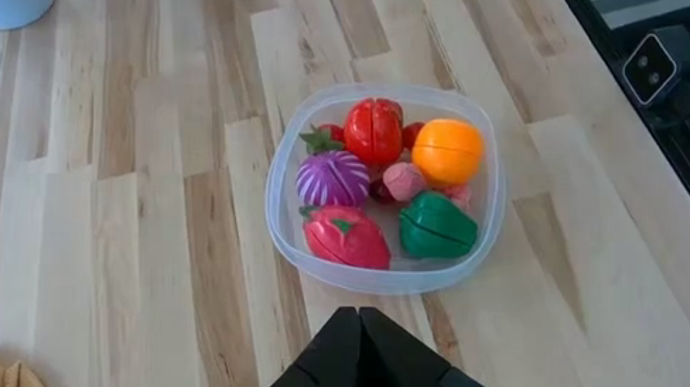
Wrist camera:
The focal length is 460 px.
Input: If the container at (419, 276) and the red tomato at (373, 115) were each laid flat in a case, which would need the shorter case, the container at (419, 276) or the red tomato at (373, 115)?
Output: The red tomato
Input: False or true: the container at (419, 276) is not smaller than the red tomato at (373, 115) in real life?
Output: True
